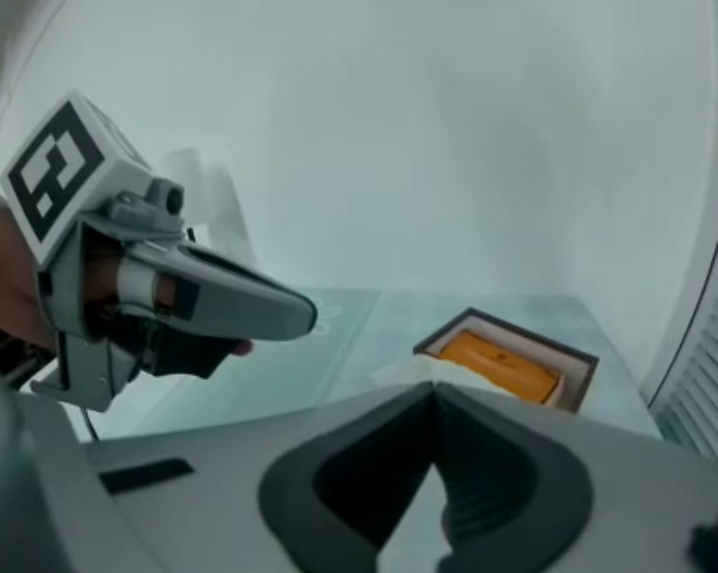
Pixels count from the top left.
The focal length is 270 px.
Where in the image can you see the box? Answer in JSON.
Answer:
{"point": [506, 365]}
